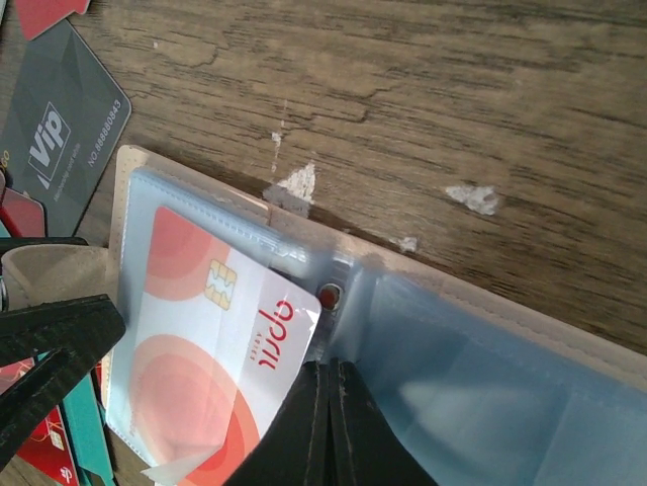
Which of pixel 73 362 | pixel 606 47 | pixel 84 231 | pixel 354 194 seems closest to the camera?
pixel 606 47

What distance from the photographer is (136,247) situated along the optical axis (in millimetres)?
111

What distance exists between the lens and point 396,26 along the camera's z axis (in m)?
0.08

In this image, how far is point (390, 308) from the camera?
0.08 meters

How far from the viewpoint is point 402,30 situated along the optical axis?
0.08 metres

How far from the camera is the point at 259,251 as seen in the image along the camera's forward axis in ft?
0.30

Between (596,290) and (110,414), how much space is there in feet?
0.49

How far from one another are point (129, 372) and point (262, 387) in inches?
2.15

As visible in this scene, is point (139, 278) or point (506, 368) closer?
point (506, 368)

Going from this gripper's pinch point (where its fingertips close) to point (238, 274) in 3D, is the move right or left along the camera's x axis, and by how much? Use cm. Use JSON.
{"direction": "left", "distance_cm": 2.2}

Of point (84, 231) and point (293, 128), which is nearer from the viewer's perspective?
point (293, 128)

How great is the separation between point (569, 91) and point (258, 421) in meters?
0.10

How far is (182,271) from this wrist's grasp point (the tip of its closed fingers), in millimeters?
48

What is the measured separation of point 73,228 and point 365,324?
121 mm

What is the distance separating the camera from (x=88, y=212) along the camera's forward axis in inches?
5.51

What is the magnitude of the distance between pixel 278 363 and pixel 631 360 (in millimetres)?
70

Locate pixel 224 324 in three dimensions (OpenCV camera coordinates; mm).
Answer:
(-24, 21, 100)

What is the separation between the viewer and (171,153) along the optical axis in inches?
4.50

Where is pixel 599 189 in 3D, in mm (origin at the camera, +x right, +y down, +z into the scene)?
(48, -9, 67)

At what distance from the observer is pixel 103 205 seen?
135 mm

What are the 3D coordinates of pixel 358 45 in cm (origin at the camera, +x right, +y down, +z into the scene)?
(0.8, -4.1, 8.2)

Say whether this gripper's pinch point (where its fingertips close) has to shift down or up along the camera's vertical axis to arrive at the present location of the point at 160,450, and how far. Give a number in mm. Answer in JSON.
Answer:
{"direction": "down", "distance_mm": 32}

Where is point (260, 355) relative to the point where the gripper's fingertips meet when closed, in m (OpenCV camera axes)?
(-0.016, -0.007, 0.000)

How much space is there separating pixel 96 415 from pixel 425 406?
0.14m

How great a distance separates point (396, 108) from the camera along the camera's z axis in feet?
0.27

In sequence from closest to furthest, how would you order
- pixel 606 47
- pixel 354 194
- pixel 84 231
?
pixel 606 47, pixel 354 194, pixel 84 231
